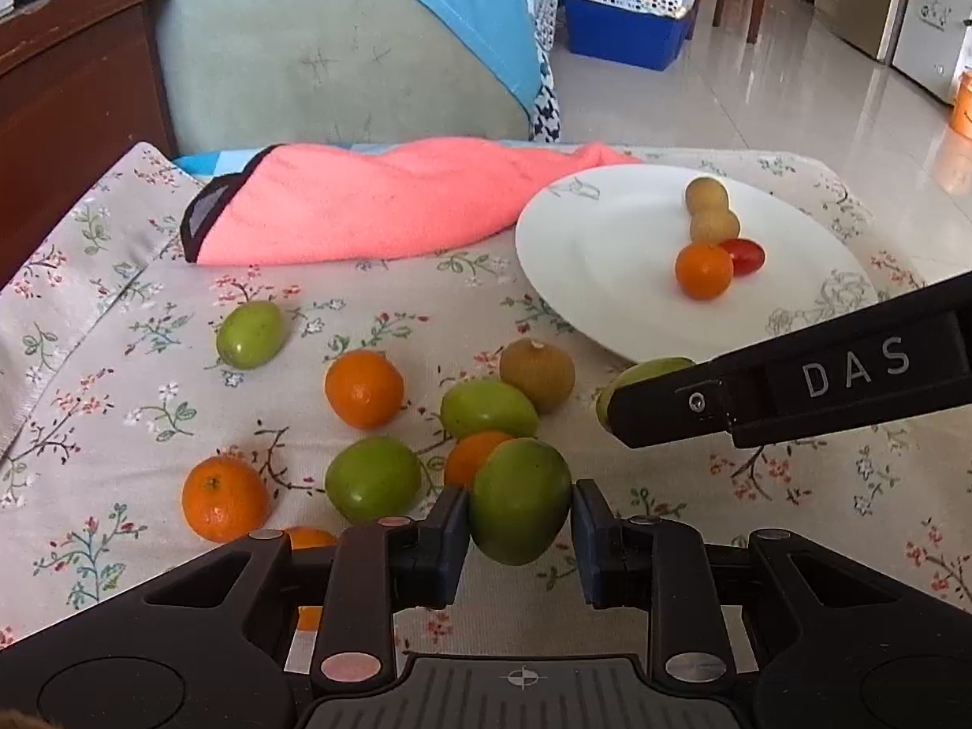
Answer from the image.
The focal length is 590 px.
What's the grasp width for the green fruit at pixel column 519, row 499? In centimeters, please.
That'd be about 2.4 centimeters.
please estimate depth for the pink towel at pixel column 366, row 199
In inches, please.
The camera is 12.7 inches from the pink towel at pixel column 366, row 199.
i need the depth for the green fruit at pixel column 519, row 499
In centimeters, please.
Looks like 13.7 centimeters.
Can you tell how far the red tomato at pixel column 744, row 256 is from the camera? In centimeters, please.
30.7 centimeters, roughly.
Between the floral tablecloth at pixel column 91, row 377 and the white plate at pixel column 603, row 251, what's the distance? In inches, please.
They're about 11.3 inches apart.
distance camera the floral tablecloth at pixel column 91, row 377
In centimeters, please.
Estimated at 24.4 centimeters.
